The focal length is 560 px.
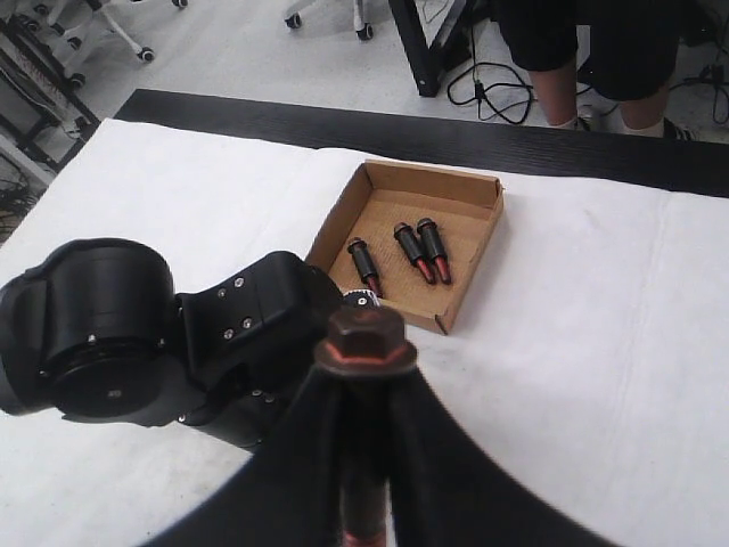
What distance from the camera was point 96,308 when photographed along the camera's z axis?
24.7 centimetres

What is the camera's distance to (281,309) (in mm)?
276

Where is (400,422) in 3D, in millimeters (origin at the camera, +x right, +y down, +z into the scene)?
(6, 29, 94)

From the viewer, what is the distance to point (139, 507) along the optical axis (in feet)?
1.683

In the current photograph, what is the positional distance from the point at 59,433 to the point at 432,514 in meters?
0.638

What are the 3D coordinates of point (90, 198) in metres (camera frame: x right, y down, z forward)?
(-0.389, -0.069, 0.795)

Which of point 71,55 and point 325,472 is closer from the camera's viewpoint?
point 325,472

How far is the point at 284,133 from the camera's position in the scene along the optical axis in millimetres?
738

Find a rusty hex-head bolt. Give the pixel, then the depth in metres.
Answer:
(366,339), 0.102 metres

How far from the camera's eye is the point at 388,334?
10.3cm

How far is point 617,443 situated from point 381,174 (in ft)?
1.116

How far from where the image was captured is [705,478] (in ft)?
1.265

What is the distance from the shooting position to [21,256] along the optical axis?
774 millimetres

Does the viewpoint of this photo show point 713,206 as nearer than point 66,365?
No

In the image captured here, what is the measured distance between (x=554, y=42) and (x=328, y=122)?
0.687 m

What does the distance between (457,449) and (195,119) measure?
0.814m

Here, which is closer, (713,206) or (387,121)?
(713,206)

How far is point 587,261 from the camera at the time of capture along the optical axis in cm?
50.0
